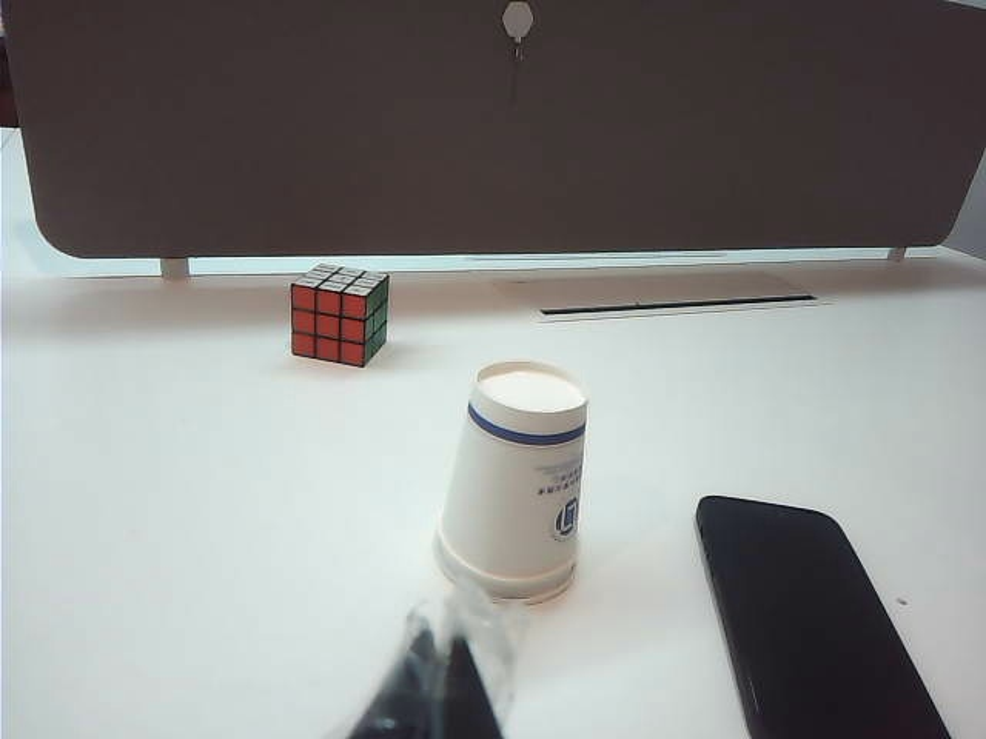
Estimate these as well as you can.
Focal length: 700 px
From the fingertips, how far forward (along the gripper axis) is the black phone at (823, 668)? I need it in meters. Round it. ~0.14 meters
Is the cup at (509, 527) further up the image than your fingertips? yes
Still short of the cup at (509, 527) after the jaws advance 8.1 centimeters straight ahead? yes
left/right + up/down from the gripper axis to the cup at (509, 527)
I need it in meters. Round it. right: 0.01 meters; down: 0.13 meters
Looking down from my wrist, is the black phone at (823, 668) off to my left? no
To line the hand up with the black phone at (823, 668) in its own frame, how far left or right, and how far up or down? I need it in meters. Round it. right: 0.14 meters; down: 0.18 meters
